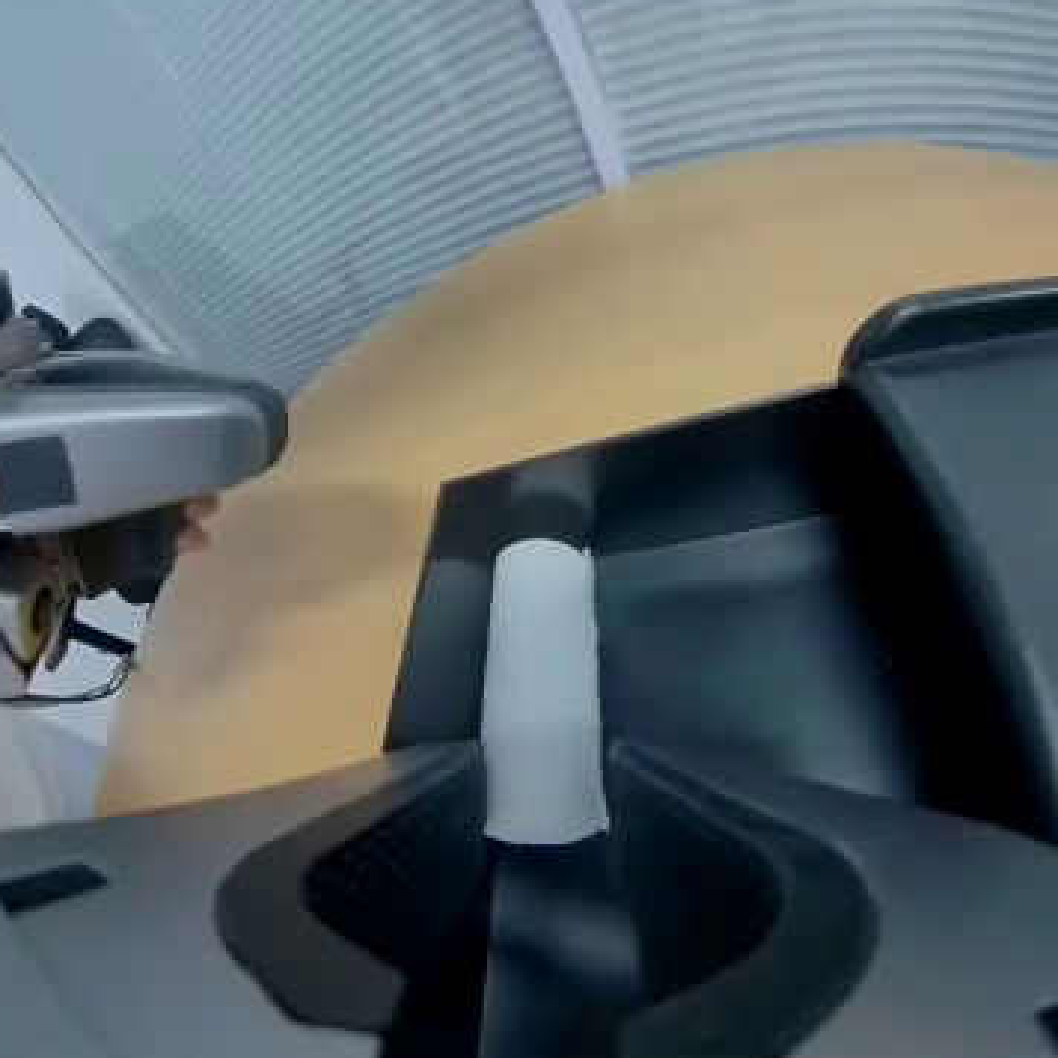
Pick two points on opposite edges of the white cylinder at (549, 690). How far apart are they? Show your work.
Actual span ≈ 2.9 cm
Endpoints: (487, 693), (600, 689)
Span in the image = √((600 - 487)² + (693 - 689)²) = 113 px
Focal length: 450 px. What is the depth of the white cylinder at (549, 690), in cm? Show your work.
Distance = focal length × actual span / span in the image = 450 × 2.9 / 113 = 11.5 cm
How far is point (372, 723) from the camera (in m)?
0.162
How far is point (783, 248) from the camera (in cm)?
25.1
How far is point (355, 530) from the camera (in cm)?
24.0
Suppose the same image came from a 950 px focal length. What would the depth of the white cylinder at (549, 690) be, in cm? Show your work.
Distance = focal length × actual span / span in the image = 950 × 2.9 / 113 = 24.4 cm
